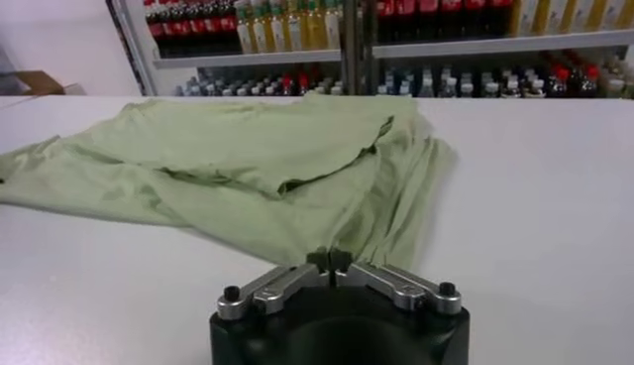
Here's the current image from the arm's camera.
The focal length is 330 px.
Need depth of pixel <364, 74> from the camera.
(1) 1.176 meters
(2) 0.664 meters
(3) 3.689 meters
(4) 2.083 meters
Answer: (1) 1.176 meters
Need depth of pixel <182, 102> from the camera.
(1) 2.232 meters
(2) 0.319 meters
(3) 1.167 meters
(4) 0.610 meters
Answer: (4) 0.610 meters
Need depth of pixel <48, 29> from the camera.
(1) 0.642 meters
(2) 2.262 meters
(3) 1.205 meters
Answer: (2) 2.262 meters
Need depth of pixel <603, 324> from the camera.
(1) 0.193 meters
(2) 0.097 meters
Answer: (1) 0.193 meters
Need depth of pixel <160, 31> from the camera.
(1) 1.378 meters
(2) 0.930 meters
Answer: (1) 1.378 meters
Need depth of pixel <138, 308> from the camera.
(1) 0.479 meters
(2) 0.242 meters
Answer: (2) 0.242 meters
